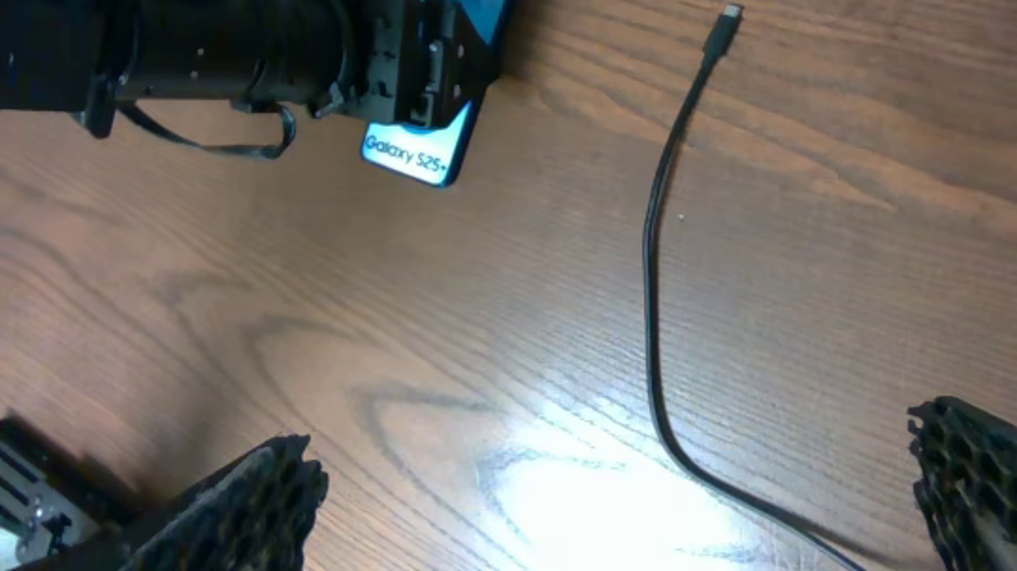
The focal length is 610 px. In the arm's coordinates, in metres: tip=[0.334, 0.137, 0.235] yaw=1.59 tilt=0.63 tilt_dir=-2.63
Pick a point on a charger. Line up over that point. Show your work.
Charger: at (654, 247)
Going straight down, the gripper lands at: (741, 360)
Offset right in the image: about -0.047 m
Offset up in the image: about 0.061 m
Image right, in the arm's axes = (cos(yaw), sin(yaw)) = (cos(1.59), sin(1.59)) = (-0.019, 1.000)
Image up, in the arm's axes = (-sin(yaw), cos(yaw)) = (-1.000, -0.019)
Move = offset right * image right + offset up * image up = -0.047 * (-0.019, 1.000) + 0.061 * (-1.000, -0.019) = (-0.060, -0.048) m
New position = tip + move = (0.334, 0.137) + (-0.060, -0.048) = (0.274, 0.089) m
Distance to move = sqrt((-0.060)^2 + (-0.048)^2) = 0.077 m
Lined up to begin with (within 0.02 m)? 0.077 >= 0.02, so no
